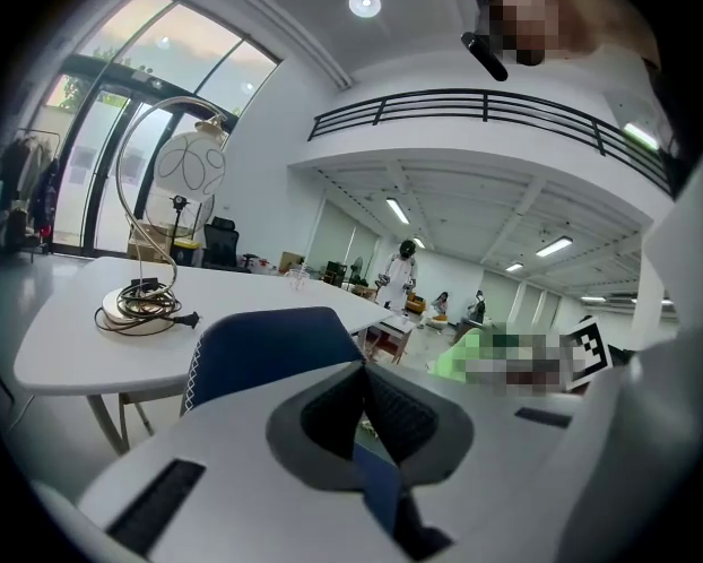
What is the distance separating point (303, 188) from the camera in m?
3.216

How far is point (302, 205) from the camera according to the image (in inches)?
132.27

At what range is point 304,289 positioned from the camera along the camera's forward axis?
82.2 centimetres

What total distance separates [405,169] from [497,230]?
94.53 inches

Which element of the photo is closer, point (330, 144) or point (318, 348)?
point (318, 348)

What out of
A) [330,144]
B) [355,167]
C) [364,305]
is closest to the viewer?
[364,305]

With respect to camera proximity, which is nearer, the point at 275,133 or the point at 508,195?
the point at 508,195

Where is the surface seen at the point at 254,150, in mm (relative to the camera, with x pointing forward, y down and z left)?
(2229, -2187, 1645)

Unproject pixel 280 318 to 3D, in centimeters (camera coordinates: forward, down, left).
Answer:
(26.1, 5.9, 11.4)

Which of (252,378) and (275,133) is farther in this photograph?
(275,133)

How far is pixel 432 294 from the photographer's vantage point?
5.133 meters

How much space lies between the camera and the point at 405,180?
8.254 ft

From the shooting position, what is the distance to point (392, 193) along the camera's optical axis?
3297 millimetres

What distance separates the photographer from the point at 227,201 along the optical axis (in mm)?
2256

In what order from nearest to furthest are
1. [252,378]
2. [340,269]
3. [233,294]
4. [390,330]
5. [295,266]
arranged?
[252,378], [233,294], [390,330], [295,266], [340,269]

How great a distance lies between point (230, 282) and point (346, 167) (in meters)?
3.154

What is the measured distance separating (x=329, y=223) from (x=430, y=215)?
8.082 feet

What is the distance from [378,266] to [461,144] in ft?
14.353

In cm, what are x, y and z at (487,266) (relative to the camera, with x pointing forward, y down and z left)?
(431.5, -45.3, -412.8)

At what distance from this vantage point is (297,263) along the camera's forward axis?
145.10 inches

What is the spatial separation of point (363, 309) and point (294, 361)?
1.828 ft

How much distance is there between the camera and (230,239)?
2072 millimetres

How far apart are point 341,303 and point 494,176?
8.424 feet
